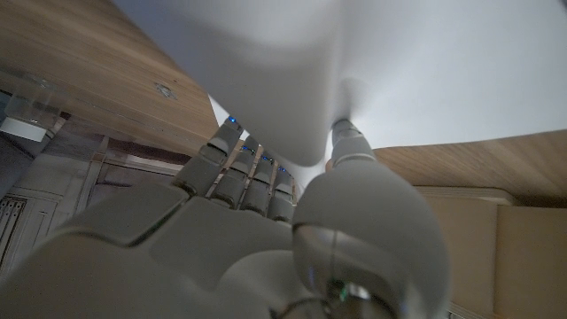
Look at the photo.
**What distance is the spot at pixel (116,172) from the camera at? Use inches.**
23 inches

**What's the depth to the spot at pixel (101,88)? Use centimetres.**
25 centimetres

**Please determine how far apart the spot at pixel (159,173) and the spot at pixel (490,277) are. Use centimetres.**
73 centimetres

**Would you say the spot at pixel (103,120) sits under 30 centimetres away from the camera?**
No

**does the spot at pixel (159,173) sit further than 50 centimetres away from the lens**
Yes

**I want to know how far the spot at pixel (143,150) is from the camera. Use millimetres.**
620 millimetres

